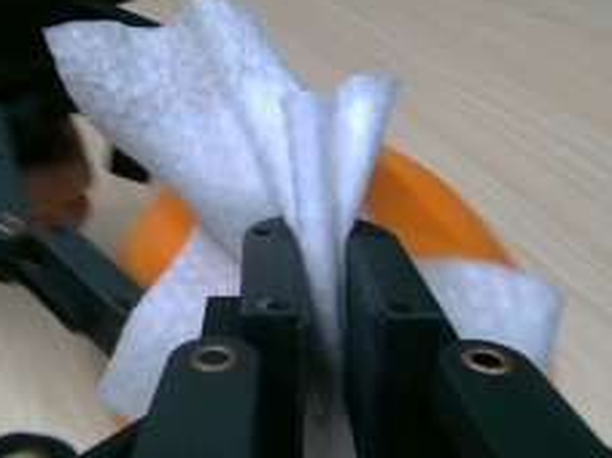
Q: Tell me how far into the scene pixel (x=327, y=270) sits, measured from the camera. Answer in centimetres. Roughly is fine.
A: around 10 centimetres
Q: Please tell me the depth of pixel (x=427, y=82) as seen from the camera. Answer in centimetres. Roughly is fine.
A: around 40 centimetres
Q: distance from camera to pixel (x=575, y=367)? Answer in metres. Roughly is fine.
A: around 0.24 metres
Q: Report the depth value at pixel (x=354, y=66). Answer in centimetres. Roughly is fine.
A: around 42 centimetres
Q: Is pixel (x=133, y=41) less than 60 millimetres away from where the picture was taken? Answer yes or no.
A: no
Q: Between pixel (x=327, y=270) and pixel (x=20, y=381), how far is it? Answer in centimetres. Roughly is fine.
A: around 20 centimetres
